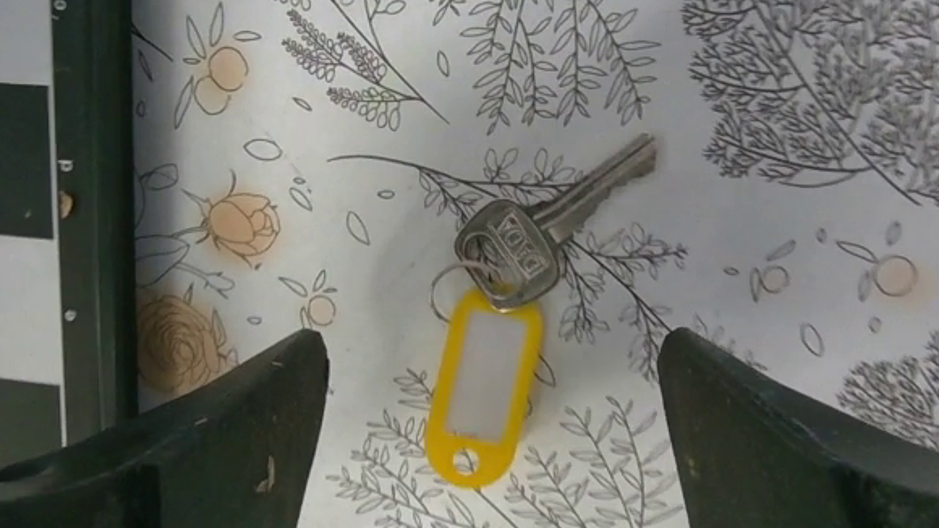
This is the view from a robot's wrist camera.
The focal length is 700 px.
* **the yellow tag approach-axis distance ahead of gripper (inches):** 0.3
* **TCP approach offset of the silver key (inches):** 1.1
